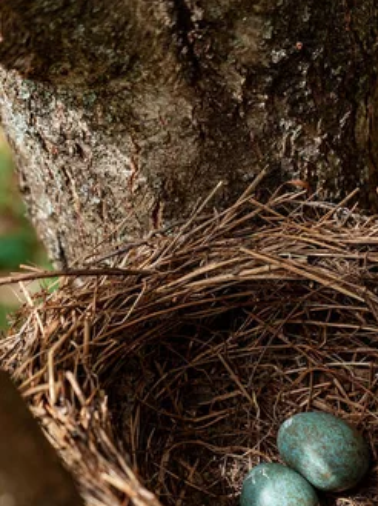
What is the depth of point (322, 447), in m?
0.550
